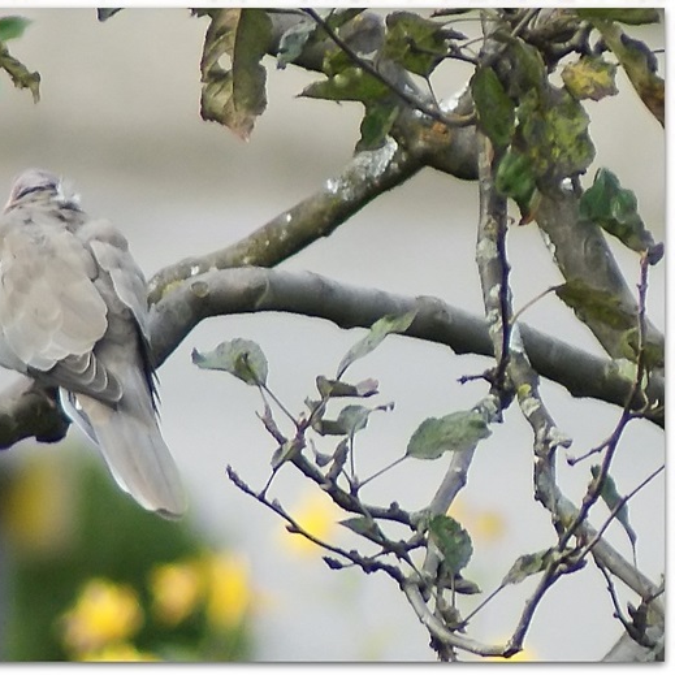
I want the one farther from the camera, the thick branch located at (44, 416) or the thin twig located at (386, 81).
The thick branch is farther.

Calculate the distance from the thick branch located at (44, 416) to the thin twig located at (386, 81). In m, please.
Looks like 0.471 meters.

